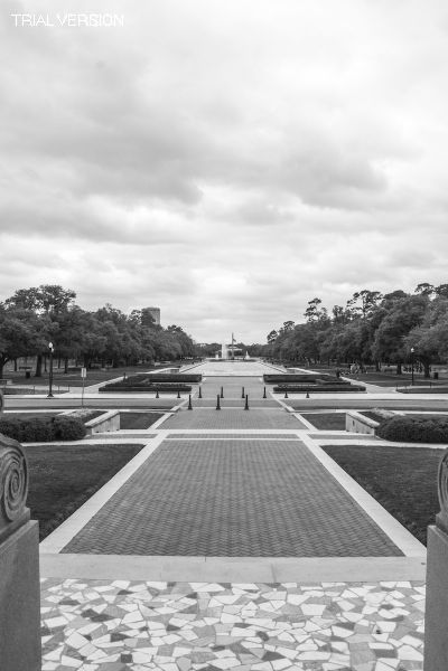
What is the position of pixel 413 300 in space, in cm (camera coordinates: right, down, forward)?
(2040, -379, 6019)

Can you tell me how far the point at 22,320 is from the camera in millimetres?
51219

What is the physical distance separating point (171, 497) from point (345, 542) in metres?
3.95

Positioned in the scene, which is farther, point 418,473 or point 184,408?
point 184,408

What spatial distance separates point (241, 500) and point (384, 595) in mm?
4648

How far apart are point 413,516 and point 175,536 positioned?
4.11m

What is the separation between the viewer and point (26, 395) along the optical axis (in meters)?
36.6

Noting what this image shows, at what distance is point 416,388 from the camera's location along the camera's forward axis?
42.8 metres

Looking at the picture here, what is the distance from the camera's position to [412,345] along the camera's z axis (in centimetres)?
4812

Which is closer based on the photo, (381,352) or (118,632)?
(118,632)

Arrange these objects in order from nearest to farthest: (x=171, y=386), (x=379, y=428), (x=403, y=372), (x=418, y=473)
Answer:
(x=418, y=473), (x=379, y=428), (x=171, y=386), (x=403, y=372)

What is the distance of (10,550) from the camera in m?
4.17

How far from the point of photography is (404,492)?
36.6ft

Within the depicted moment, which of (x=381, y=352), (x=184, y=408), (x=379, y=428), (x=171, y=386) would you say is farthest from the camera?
(x=381, y=352)

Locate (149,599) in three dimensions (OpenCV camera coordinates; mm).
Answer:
(-850, 3024, 6395)

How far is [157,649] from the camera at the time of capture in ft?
17.5

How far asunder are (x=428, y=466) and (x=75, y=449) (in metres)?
9.65

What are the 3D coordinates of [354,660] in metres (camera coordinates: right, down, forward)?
(1.20, 2.99, 5.15)

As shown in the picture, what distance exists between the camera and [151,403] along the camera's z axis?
31703 mm

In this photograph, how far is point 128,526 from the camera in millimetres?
9312

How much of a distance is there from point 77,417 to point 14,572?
16142 mm

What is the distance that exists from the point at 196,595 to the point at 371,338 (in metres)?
63.7
